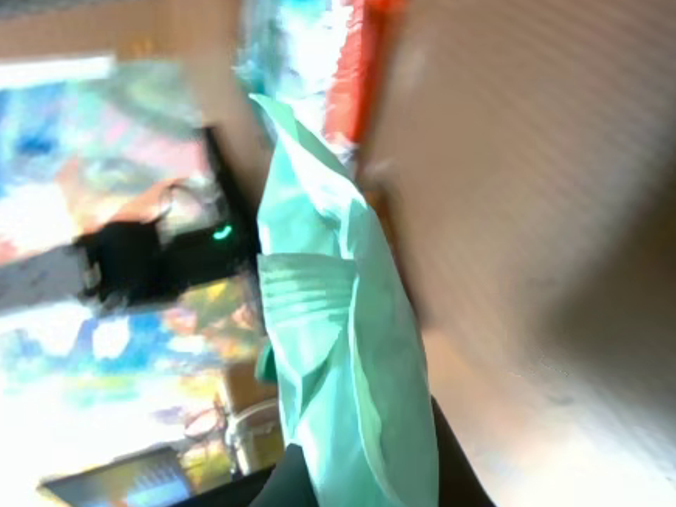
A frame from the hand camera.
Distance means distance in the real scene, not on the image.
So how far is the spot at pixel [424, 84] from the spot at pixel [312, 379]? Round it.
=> 0.14 m
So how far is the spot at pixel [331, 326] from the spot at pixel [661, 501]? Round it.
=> 0.11 m
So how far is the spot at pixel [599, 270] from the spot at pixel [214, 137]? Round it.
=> 0.61 m
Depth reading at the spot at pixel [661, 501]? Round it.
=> 0.13 m
